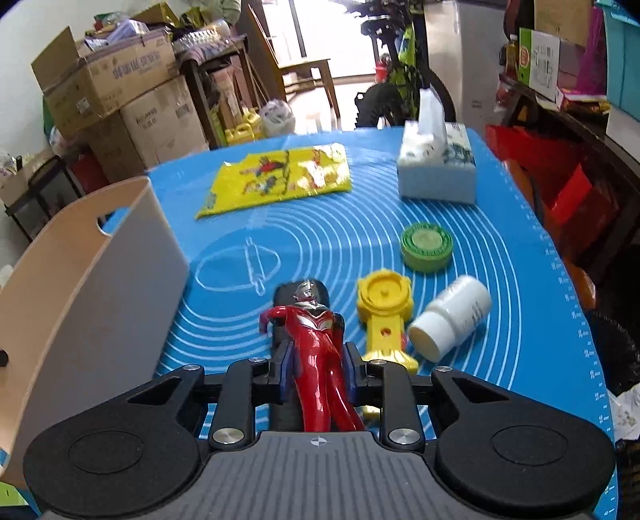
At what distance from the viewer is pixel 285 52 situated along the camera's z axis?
2.121m

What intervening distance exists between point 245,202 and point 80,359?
294 millimetres

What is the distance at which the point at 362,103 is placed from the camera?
23.01 inches

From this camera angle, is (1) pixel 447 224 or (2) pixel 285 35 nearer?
(1) pixel 447 224

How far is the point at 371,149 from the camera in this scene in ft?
1.433

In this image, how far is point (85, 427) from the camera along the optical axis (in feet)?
0.158

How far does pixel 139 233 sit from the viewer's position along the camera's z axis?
0.213 metres

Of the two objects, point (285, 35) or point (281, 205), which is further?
point (285, 35)

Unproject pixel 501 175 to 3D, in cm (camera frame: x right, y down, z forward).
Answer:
(25.6, -14.9, 34.4)

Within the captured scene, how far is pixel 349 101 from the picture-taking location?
2128mm

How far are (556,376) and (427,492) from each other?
211 millimetres

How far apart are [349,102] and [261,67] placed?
0.803 m

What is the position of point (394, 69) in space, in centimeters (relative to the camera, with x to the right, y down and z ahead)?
(24.2, -68.3, 76.9)

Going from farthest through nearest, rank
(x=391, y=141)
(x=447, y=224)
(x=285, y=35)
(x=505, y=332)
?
1. (x=285, y=35)
2. (x=391, y=141)
3. (x=447, y=224)
4. (x=505, y=332)

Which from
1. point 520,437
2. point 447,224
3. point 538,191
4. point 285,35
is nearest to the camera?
point 520,437

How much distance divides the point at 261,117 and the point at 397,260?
173.9 centimetres

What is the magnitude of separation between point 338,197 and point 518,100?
0.992m

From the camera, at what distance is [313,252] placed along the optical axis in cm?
30.3

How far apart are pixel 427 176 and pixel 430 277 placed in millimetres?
124

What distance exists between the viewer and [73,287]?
0.300 m

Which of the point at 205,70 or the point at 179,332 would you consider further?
the point at 205,70

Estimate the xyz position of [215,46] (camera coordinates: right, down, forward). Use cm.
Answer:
(-49.4, -110.9, 102.7)

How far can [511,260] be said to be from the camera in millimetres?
248
